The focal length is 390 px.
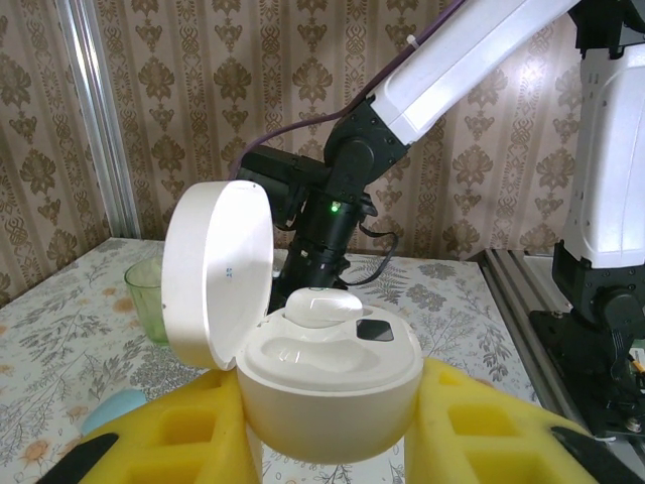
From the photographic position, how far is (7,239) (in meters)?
0.577

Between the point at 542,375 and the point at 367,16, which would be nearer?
the point at 542,375

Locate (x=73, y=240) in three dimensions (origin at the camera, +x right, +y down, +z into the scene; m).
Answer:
(-0.456, -0.004, 0.702)

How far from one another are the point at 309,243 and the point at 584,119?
0.913ft

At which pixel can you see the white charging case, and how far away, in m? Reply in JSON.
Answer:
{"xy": [333, 378], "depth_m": 0.068}

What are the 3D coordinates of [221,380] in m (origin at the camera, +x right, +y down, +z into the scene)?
(-0.021, 0.027, 0.078)

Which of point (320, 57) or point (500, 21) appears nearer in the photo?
point (500, 21)

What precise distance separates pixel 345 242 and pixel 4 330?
47.0cm

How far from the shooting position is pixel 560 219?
0.700 meters

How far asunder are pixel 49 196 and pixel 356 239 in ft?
1.766

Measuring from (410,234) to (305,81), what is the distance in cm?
33.5

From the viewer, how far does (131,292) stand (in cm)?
45.1

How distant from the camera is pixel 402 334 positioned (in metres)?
0.088

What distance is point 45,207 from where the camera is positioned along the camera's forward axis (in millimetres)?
641

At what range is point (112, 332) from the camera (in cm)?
50.9

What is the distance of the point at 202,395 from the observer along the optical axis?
0.072 meters

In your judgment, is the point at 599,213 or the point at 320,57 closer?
the point at 599,213

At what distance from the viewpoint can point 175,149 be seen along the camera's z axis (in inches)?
29.34
